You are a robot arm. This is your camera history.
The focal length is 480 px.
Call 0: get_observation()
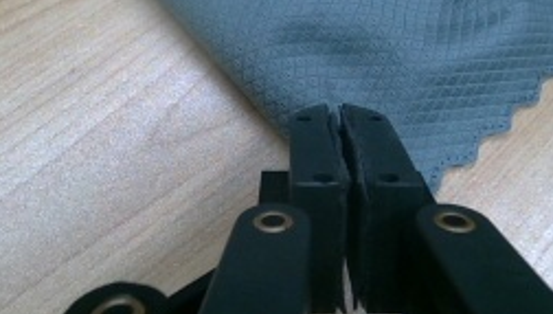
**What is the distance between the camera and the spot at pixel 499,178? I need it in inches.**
Roughly 4.6 inches from the viewpoint.

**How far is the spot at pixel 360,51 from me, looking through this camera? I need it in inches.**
About 4.0 inches.

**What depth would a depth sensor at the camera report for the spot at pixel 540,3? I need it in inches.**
Looks like 4.7 inches.

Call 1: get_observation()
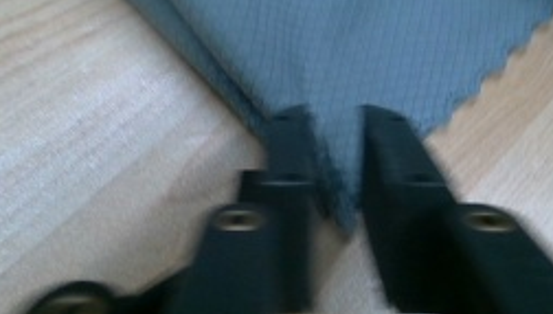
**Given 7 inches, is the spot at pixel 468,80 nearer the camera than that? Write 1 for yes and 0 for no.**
1

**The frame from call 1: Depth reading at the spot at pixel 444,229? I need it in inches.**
It's roughly 2.7 inches from the lens.

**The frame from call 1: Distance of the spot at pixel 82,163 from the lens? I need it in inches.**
I'd say 4.2 inches.

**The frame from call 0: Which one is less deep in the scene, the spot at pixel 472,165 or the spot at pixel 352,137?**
The spot at pixel 352,137 is closest.

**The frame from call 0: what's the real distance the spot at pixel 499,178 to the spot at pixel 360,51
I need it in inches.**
~1.9 inches

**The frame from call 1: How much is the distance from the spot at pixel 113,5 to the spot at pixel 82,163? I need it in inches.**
About 1.6 inches apart.

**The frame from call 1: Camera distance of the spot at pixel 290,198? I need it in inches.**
About 3.0 inches.

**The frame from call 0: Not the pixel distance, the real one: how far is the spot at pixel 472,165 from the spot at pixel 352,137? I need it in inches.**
Estimated: 1.7 inches.

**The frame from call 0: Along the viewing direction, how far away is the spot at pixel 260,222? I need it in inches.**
Looks like 2.8 inches.

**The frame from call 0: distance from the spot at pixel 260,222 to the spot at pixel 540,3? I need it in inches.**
It's about 3.9 inches.

